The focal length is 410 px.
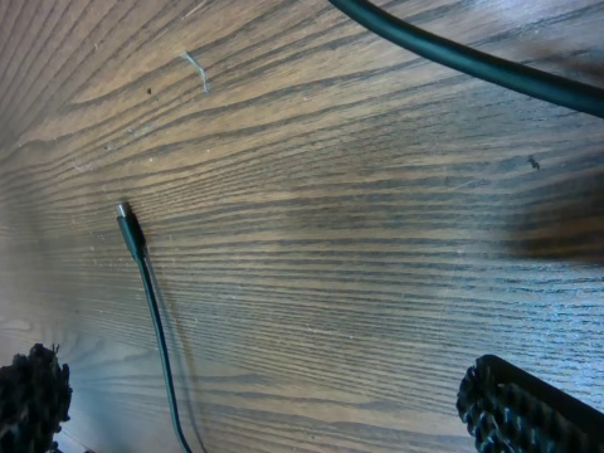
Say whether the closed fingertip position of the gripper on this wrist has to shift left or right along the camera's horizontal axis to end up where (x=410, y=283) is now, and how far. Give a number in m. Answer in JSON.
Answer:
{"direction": "right", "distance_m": 0.042}

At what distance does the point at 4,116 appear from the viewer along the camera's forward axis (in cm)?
26.2

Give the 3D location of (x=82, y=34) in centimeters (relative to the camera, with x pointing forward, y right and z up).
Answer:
(18.0, -10.1, 8.8)

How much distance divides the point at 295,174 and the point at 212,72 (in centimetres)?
4.9

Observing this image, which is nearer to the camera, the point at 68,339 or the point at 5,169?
the point at 5,169

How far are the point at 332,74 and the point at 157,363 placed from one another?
23.7cm

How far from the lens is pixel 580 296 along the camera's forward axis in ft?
0.361

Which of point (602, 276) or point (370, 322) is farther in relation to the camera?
point (370, 322)

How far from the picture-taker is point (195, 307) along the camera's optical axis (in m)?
0.220

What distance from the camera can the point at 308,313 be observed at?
17.1 centimetres

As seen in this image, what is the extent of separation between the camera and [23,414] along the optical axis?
7.3cm

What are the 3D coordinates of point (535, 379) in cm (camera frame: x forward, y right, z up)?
(8.1, 4.5, -2.9)

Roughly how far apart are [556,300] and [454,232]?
3.1 cm

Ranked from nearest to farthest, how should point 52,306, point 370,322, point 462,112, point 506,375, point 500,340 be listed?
point 506,375, point 462,112, point 500,340, point 370,322, point 52,306

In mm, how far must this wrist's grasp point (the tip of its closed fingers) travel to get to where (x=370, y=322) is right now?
67

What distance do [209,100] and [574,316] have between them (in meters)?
0.136

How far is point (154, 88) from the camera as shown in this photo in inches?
6.61

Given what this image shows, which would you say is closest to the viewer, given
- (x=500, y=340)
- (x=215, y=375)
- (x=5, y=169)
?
(x=500, y=340)

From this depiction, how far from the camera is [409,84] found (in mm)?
112

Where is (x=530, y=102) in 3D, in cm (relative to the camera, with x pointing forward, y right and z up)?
(9.9, 5.3, 2.9)

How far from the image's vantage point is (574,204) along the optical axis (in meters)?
0.102

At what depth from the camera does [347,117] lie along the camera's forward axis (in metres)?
0.125

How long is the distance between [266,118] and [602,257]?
10.4 cm

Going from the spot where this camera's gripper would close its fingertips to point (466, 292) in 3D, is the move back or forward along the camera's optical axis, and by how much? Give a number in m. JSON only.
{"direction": "forward", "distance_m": 0.033}

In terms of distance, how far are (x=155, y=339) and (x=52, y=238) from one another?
0.119 meters

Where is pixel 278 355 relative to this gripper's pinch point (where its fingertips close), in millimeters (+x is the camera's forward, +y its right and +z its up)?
(100, -5, -27)
